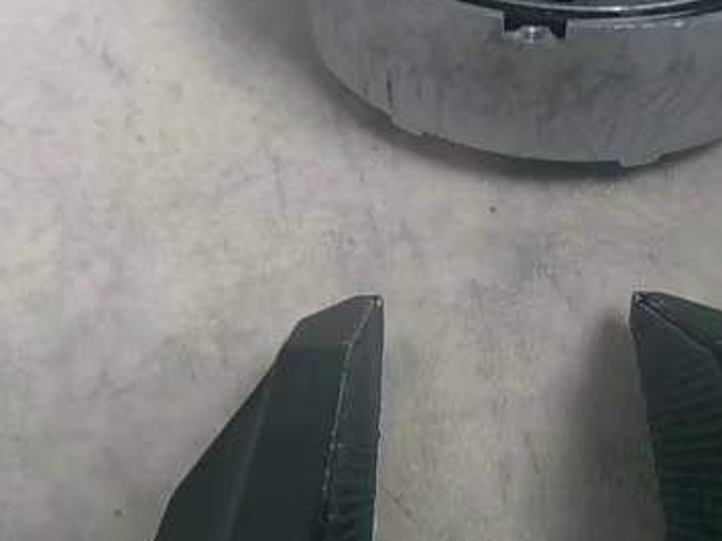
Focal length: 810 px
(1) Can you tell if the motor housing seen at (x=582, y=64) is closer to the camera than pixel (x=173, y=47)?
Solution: yes
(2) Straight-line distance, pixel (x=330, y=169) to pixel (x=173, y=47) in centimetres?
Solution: 4.2 cm
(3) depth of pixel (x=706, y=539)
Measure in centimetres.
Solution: 8.1 cm
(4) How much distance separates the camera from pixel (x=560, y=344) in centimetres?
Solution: 9.9 cm
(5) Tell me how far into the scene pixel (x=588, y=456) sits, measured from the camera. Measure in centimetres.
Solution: 8.9 cm
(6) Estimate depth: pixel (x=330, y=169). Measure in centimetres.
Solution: 12.0 cm
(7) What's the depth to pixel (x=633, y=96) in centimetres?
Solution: 9.8 cm
